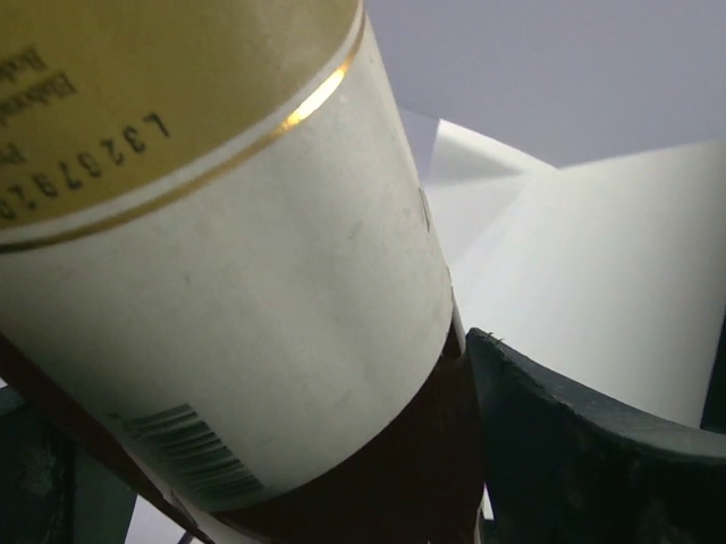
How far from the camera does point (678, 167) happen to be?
4.004ft

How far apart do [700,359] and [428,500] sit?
1636 millimetres

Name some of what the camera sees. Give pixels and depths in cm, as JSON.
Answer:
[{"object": "wine bottle", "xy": [231, 283], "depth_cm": 6.3}]

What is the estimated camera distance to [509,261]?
1.11 metres

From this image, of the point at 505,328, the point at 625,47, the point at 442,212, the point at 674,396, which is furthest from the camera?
the point at 674,396

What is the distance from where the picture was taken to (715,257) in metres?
1.34

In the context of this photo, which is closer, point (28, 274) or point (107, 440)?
point (28, 274)

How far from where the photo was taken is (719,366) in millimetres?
1443

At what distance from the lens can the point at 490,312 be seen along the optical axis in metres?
1.11

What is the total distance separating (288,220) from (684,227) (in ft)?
4.82

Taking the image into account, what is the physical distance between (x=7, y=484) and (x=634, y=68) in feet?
2.15

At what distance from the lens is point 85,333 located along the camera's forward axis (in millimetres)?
61

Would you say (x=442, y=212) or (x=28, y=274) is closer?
(x=28, y=274)

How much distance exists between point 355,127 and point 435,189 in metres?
0.97

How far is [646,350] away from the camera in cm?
133.2

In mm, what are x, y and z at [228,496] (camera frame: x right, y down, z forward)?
(-24, 40, 85)

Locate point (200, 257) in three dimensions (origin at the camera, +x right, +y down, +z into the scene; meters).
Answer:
(-0.020, -0.002, 0.060)

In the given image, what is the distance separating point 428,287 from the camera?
8.8cm
